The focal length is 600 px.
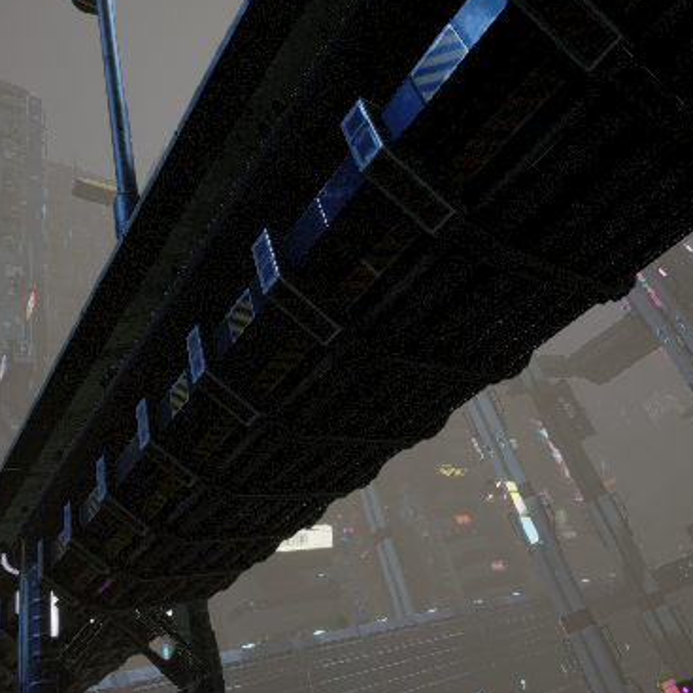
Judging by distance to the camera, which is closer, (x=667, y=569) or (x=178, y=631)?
(x=178, y=631)

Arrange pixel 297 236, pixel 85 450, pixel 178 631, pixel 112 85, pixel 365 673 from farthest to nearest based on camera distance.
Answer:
pixel 365 673 > pixel 178 631 > pixel 112 85 > pixel 85 450 > pixel 297 236

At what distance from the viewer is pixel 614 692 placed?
3810 centimetres

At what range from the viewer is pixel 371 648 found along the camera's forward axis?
146 feet

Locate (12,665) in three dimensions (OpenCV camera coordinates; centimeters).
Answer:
(-613, 585, 1111)

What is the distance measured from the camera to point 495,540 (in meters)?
74.4

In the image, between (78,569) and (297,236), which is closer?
(297,236)

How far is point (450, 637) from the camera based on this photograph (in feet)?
160

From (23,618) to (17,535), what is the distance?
1.53 metres

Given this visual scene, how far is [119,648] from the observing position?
11143 millimetres

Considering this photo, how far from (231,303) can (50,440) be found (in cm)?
437

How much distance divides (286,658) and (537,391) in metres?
32.3

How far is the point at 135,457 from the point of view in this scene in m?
6.86

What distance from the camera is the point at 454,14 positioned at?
400 cm

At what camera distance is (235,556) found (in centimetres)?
866

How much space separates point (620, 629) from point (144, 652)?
2575 inches

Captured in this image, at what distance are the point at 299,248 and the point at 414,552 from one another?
6861 cm

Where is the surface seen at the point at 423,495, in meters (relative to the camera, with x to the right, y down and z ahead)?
(9.70, 18.73, 76.13)

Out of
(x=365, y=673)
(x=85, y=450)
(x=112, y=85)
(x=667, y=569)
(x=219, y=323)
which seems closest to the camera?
(x=219, y=323)

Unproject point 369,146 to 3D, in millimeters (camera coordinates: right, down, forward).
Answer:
(151, -1346, 4049)

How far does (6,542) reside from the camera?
10939mm

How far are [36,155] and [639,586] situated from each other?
257 feet

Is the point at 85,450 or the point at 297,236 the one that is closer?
the point at 297,236
